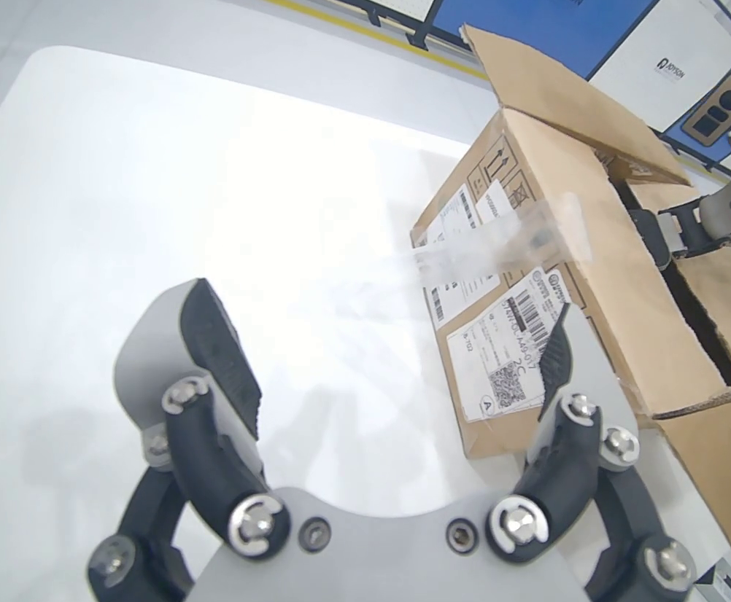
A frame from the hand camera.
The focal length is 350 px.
Depth-wise, the point at [302, 97] exceeds the point at [384, 367] by 1.187 m.
Depth-wise, the point at [133, 314] exceeds the point at [466, 525] by 0.188 m.
Depth-wise, the point at [437, 65] exceeds the point at [23, 455] by 1.937 m.
In camera coordinates, the point at [88, 234] has a depth of 0.262 m.
